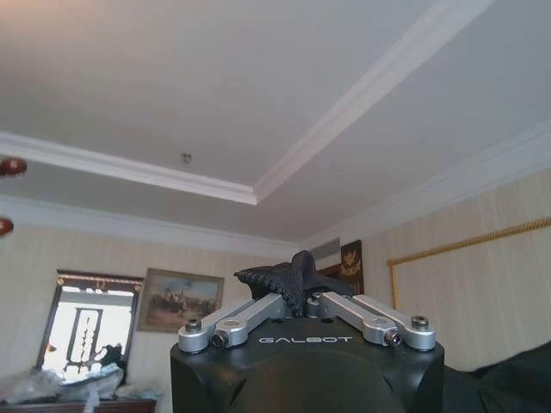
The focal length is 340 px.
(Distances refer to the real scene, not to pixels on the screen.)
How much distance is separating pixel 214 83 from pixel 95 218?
228.4 centimetres

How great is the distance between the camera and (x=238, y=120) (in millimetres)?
2144

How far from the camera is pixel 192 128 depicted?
2.228 metres

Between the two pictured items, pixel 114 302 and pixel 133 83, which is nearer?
pixel 133 83

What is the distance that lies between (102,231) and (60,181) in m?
0.775

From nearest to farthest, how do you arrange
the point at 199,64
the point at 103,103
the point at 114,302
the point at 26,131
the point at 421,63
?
the point at 421,63 < the point at 199,64 < the point at 103,103 < the point at 26,131 < the point at 114,302

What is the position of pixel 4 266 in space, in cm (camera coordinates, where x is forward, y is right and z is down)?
(293.9, -237.7, 47.9)

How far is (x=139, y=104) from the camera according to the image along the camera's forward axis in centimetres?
200.9

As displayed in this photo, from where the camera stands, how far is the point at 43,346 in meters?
2.828

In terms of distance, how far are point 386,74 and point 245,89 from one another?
29.04 inches

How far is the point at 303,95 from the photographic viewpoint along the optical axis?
1903 mm

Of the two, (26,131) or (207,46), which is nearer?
(207,46)

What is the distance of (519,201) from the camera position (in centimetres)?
197.7

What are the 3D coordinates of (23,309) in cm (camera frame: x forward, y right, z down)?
(288.9, -217.4, 84.0)

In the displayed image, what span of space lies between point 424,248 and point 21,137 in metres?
3.005

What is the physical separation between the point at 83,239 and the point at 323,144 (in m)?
2.546

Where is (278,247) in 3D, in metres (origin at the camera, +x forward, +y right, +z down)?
(4.222, 0.017, 0.446)

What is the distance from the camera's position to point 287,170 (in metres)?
2.593

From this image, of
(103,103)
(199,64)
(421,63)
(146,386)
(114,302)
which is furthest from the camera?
(114,302)

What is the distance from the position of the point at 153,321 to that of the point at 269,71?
266.9cm

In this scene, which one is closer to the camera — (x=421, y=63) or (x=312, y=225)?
(x=421, y=63)

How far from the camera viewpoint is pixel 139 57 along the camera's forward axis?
166.5 cm

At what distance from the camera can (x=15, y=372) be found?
2.730 metres
